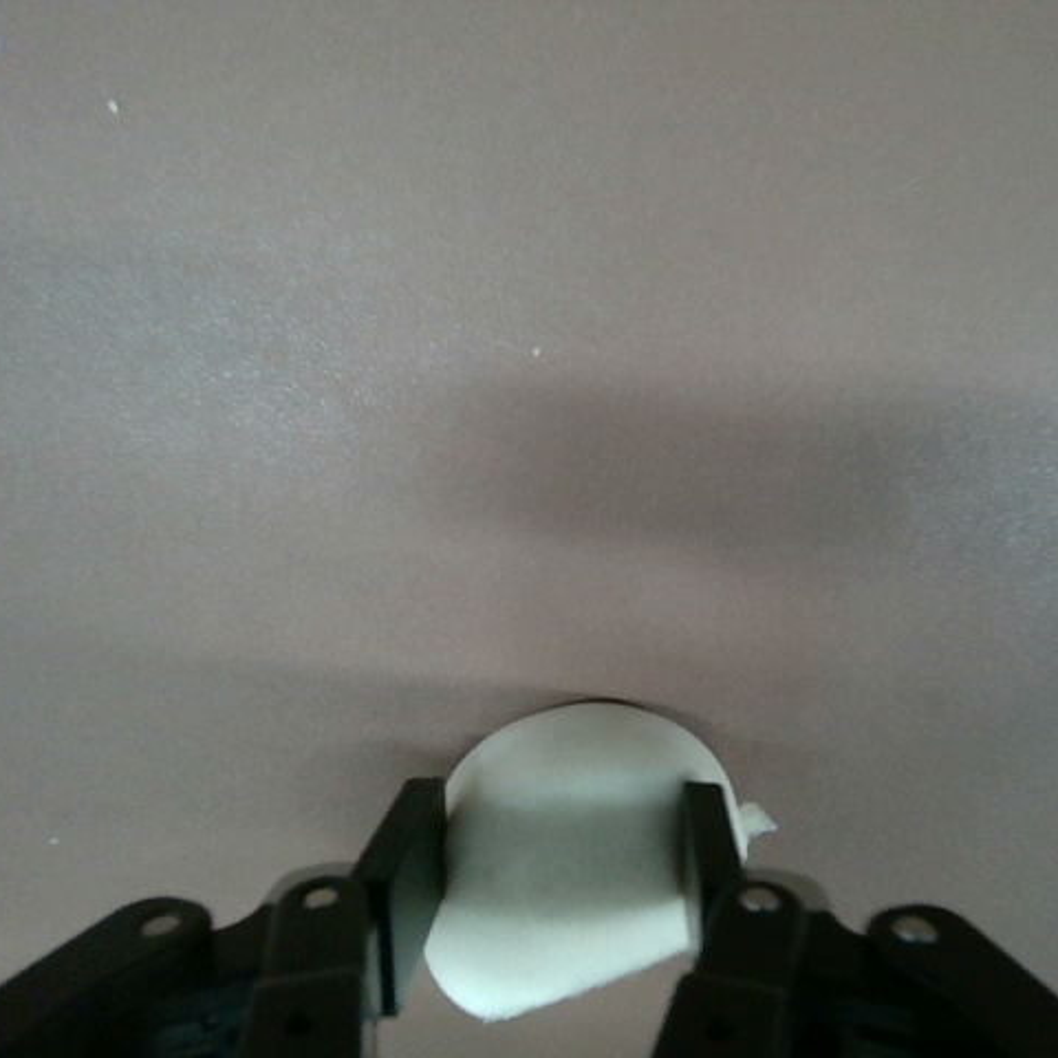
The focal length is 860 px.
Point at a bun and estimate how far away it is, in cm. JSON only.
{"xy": [565, 880], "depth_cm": 14.7}
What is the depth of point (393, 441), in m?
0.166
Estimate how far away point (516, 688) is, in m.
0.175
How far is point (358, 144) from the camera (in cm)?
15.8
